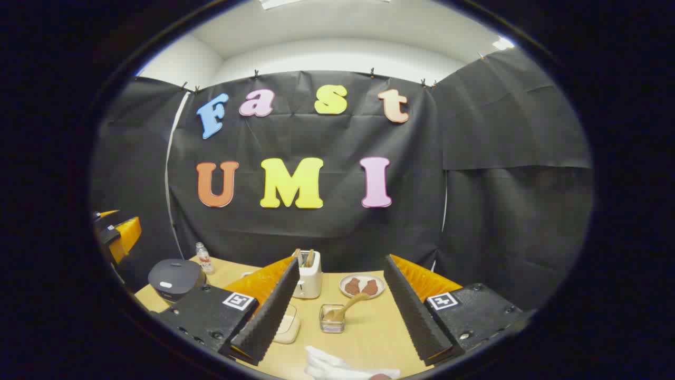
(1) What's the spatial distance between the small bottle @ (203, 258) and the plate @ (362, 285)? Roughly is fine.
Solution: approximately 0.76 meters
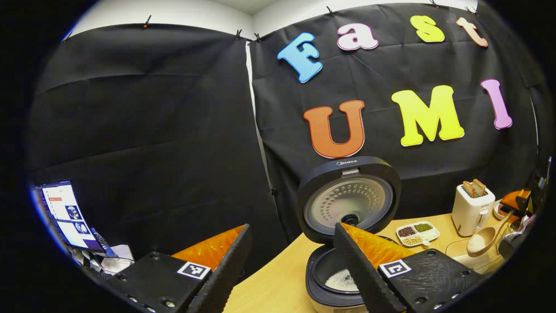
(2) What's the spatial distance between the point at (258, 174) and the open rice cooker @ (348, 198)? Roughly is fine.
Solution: approximately 0.71 meters
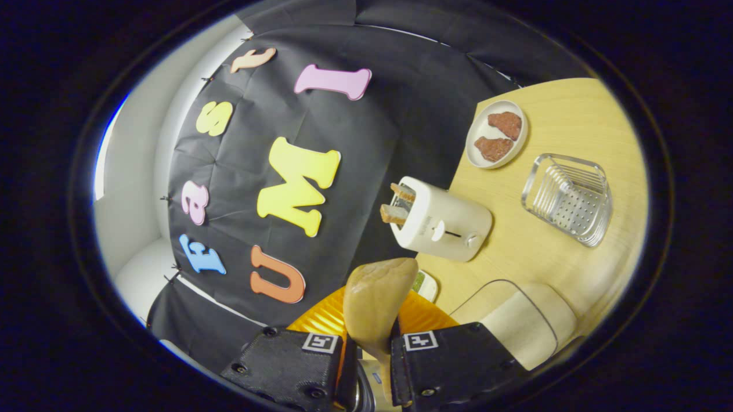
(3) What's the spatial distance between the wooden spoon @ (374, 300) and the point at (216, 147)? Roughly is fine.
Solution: approximately 0.98 meters
